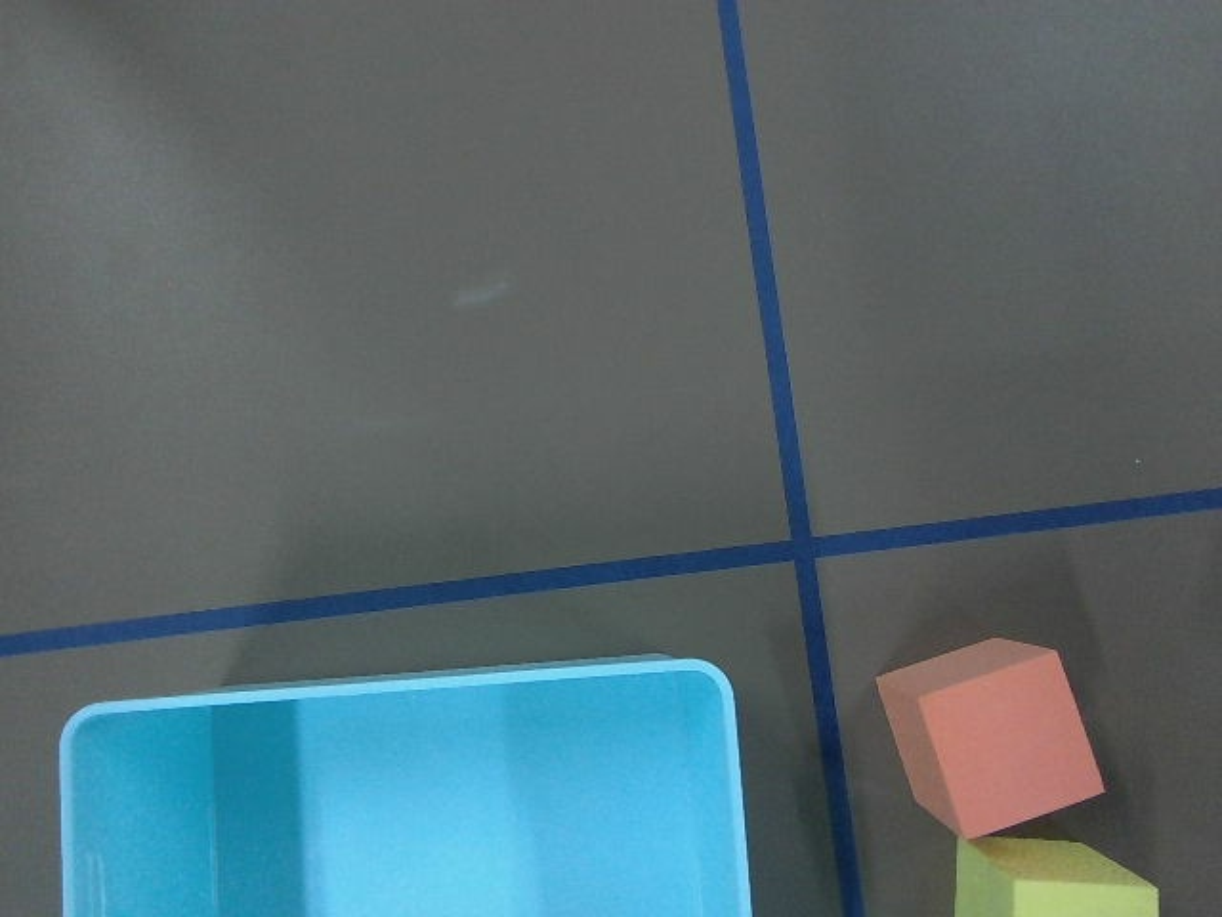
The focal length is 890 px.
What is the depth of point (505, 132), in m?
0.444
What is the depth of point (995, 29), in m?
0.454
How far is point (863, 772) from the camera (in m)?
0.418
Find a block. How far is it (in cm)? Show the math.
Location: (986, 721)
Edge pixels: (903, 765), (1077, 707)
Size in pixels = √((1077 − 903)² + (765 − 707)²) = 183 px
True size ≈ 8.1 cm
Depth = focal length × true size ÷ size in pixels = 890 × 8.1 ÷ 183 = 39.4 cm
